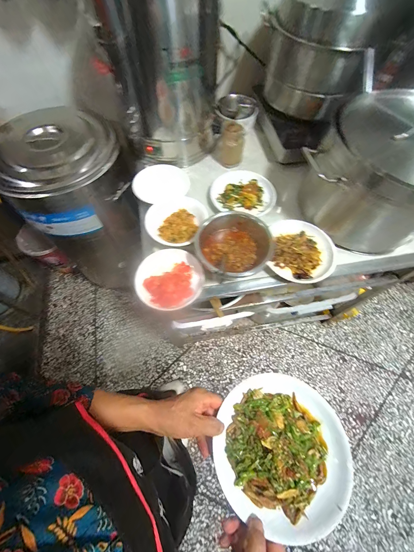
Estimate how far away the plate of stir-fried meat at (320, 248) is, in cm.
62.6
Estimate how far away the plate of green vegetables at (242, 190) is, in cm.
71.8
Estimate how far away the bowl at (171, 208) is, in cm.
65.4
